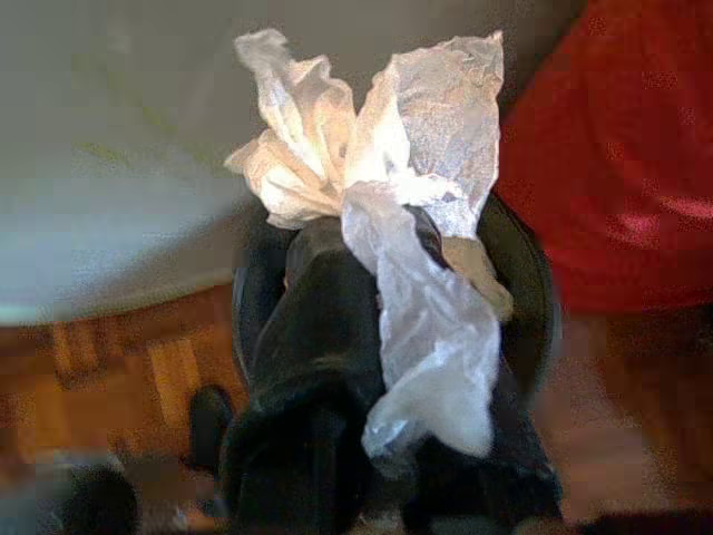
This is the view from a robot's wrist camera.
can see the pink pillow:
False
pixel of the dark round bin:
<525, 301>
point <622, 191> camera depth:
26.0 centimetres
